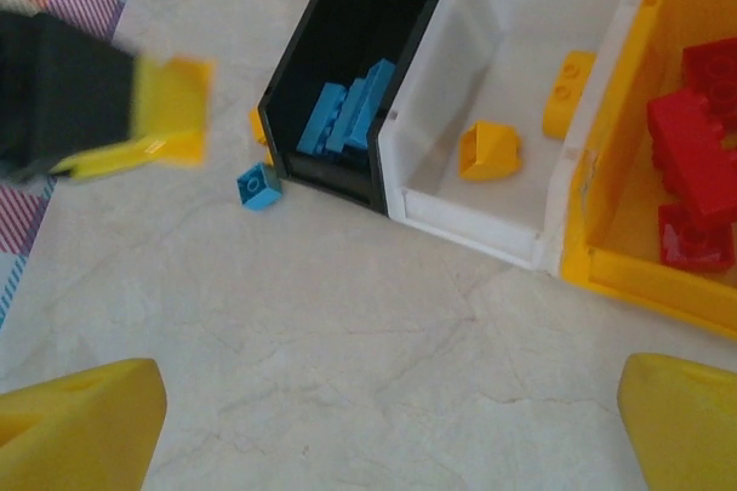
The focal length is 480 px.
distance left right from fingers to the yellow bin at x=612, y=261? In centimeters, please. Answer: right 11.6
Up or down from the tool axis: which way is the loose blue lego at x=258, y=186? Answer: down
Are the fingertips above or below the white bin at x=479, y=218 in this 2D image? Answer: below
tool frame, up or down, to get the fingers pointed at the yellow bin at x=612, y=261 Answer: down
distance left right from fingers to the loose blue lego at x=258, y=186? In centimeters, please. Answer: left 11.3
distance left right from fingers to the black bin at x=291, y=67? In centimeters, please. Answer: left 7.4
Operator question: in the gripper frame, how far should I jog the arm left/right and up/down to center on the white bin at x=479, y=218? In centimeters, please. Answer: right 5.6, down 6.2
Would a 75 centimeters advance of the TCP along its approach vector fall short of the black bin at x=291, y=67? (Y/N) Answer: N
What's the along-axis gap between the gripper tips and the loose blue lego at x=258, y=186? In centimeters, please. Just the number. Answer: 31.9
